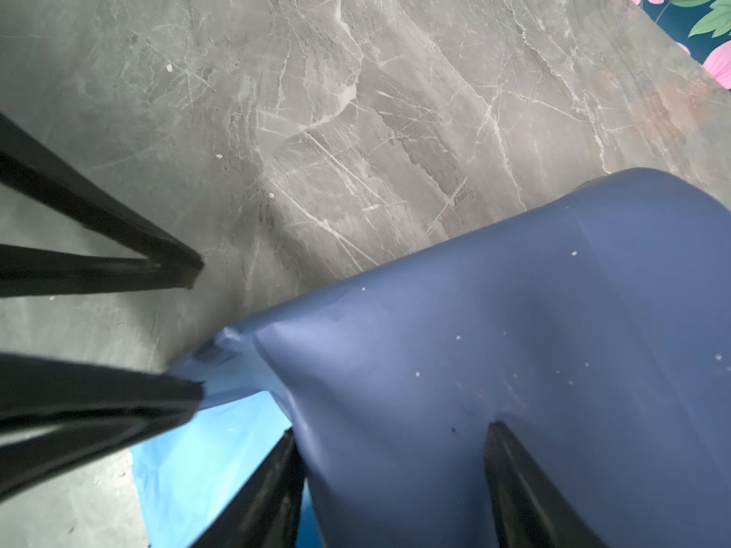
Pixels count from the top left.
range to the paper seen at [552, 332] from gripper tips (millimetres):
64
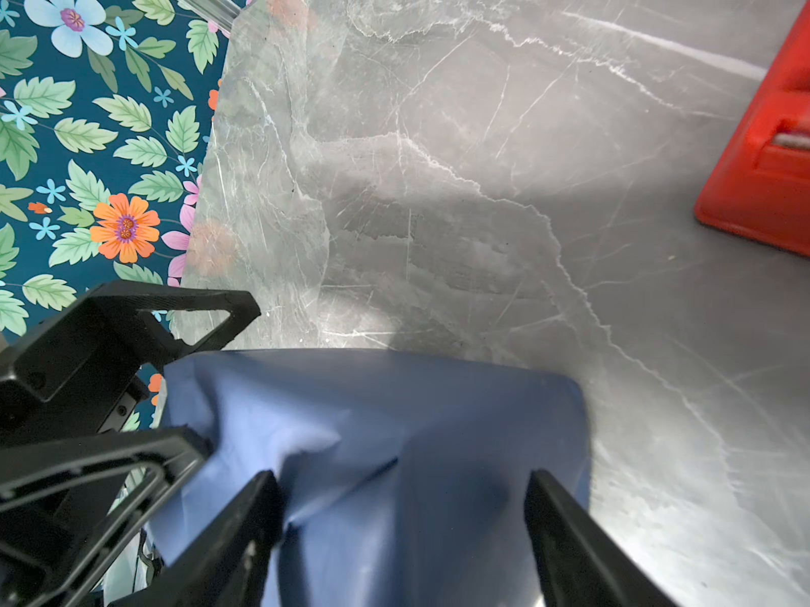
range to the red tape dispenser seen at [798, 157] from gripper tips (millimetres):
132
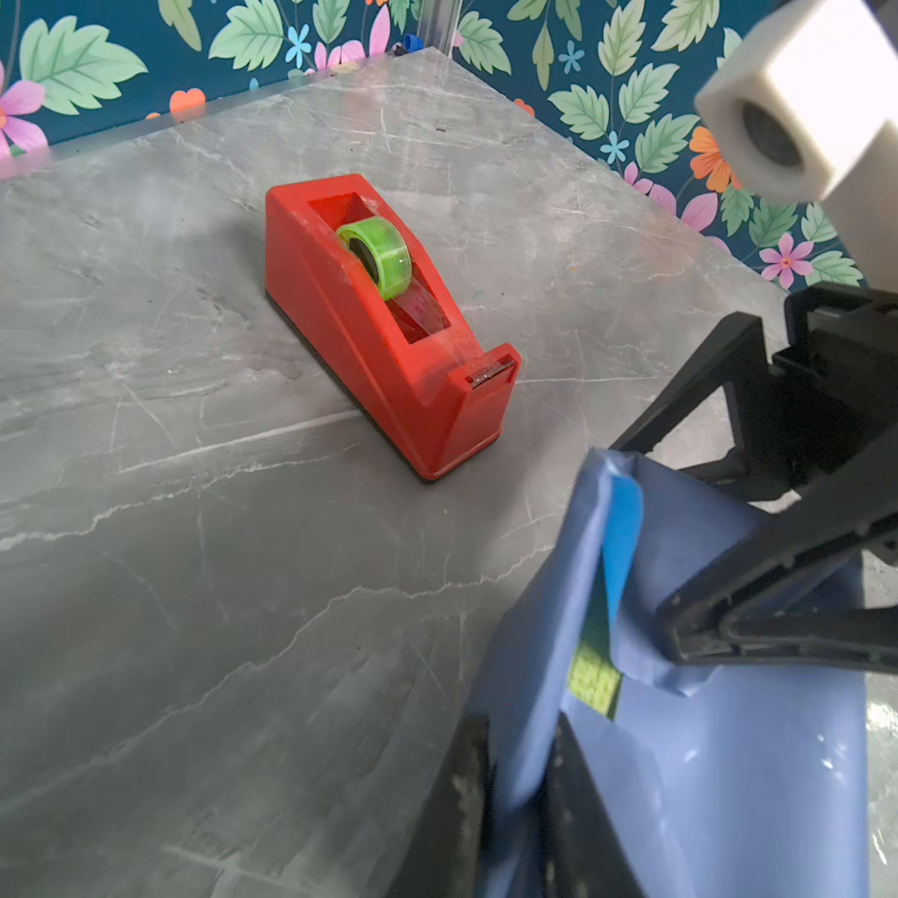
range to the green tape roll from gripper tips (millimetres):
217
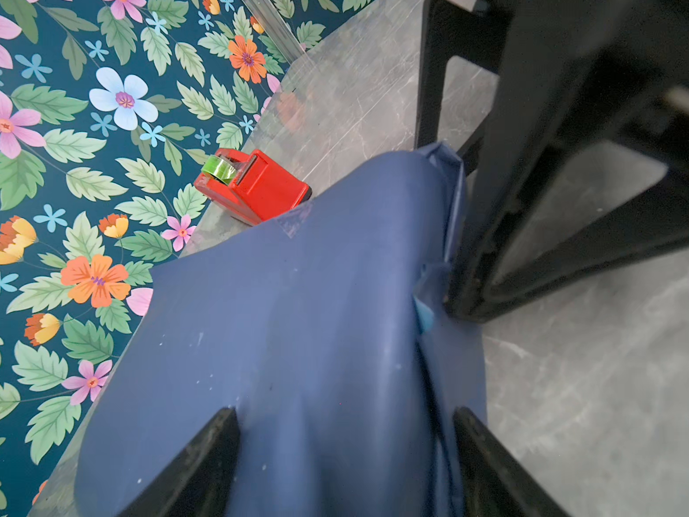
range to the green roll seen at [219, 168] from gripper tips (millimetres):
302
